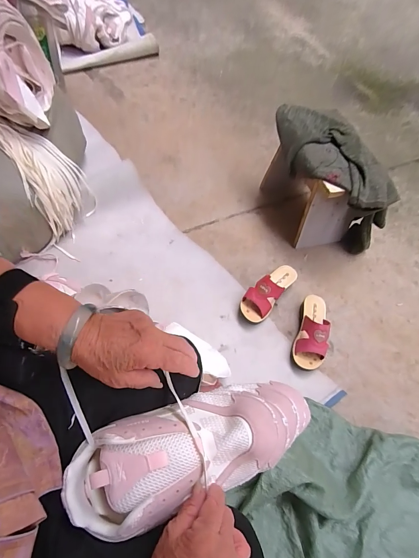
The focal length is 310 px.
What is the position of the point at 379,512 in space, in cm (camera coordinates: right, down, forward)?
(37.5, 52.0, 62.0)

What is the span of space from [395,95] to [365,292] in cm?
117.2

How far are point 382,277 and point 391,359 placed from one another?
0.284 meters

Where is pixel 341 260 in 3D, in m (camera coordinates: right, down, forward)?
(0.408, -0.033, 1.063)

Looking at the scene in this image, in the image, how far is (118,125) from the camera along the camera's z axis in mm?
1428

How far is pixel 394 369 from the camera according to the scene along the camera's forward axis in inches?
33.84

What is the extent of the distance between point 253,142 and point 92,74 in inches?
30.61

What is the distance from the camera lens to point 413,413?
77.8 cm

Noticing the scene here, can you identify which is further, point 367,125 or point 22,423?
point 367,125

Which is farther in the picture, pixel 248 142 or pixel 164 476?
pixel 248 142

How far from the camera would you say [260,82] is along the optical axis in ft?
5.629

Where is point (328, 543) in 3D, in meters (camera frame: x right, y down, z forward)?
(0.255, 0.571, 0.576)

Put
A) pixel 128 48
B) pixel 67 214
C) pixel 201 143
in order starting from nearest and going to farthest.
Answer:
pixel 67 214
pixel 201 143
pixel 128 48

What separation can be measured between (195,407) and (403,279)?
952mm

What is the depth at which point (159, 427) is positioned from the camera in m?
0.300

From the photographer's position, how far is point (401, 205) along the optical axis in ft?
4.095

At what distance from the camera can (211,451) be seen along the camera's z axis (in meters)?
0.301

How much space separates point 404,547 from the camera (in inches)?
23.31

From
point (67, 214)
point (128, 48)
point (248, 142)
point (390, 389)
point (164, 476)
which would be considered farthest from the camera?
point (128, 48)

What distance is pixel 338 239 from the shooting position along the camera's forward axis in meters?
1.100

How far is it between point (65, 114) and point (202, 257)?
24.47 inches

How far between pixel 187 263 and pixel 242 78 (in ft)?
4.058

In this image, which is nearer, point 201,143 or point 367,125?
point 201,143
